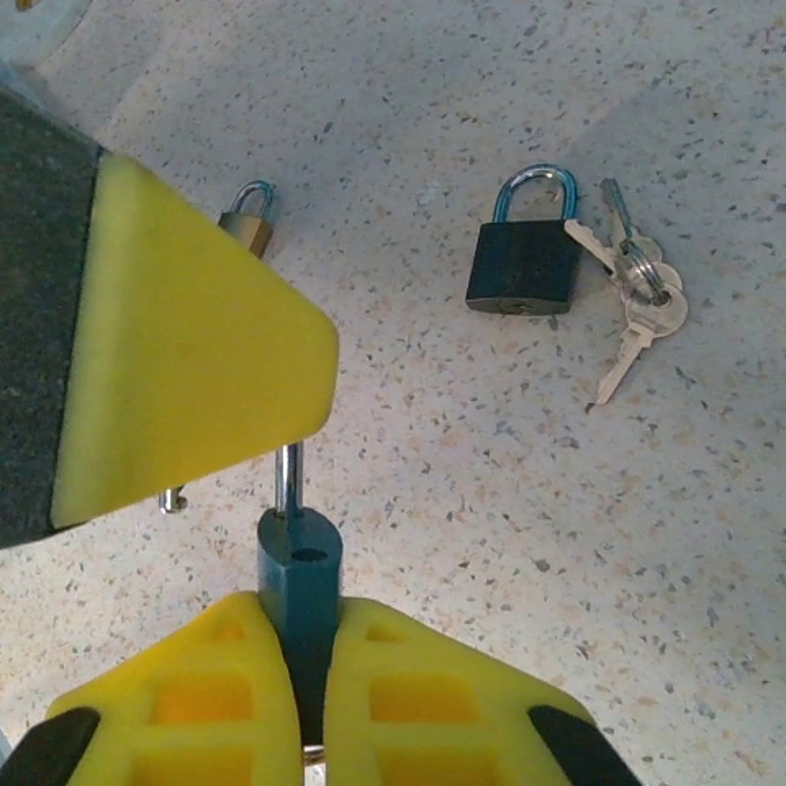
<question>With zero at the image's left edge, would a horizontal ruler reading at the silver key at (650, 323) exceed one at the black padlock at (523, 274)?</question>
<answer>yes</answer>
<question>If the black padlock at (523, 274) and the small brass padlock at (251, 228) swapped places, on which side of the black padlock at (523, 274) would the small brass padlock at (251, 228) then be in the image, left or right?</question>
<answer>right</answer>
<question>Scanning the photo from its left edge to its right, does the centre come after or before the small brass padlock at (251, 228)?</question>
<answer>after</answer>
